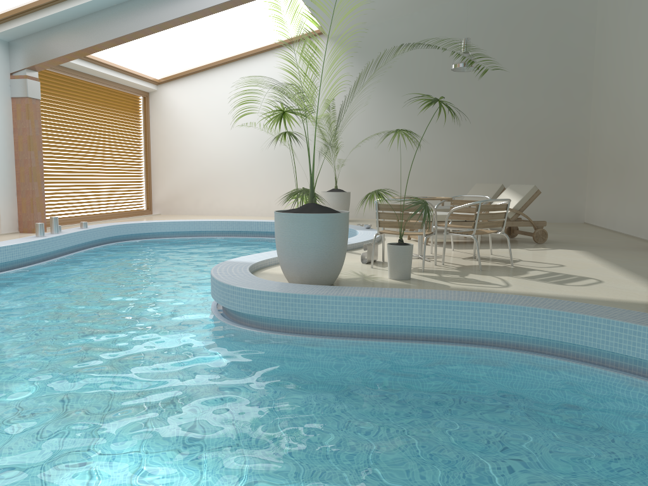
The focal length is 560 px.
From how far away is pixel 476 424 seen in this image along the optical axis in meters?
2.75

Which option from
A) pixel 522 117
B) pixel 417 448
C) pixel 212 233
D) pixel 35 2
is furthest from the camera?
pixel 522 117

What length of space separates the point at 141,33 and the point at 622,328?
793 cm

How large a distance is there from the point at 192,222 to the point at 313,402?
340 inches

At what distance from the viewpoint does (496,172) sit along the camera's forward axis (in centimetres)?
1251

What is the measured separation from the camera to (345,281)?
16.8 ft

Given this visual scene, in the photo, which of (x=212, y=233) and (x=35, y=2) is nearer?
(x=35, y=2)

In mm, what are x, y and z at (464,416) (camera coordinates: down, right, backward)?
(877, 708, -2833)

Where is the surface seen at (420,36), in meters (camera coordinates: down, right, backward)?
(-4.60, 2.15, -12.49)

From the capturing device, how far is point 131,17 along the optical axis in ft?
27.9

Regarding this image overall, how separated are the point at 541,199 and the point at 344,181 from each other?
441 centimetres

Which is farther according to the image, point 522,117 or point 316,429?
point 522,117

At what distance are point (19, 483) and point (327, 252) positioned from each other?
9.53ft

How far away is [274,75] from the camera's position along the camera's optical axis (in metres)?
13.2

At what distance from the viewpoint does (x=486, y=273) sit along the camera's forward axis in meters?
5.60

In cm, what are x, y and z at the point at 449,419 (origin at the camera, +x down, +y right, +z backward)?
(88, 63, -280)

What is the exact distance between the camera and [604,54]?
11181 mm

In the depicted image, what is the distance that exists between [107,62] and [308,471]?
1115 centimetres

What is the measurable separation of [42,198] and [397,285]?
7.06 meters

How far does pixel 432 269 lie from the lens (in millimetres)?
5854

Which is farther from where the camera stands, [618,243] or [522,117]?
[522,117]

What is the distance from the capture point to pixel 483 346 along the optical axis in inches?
157

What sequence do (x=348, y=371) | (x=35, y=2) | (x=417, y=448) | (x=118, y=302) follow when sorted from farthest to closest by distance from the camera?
(x=35, y=2) → (x=118, y=302) → (x=348, y=371) → (x=417, y=448)
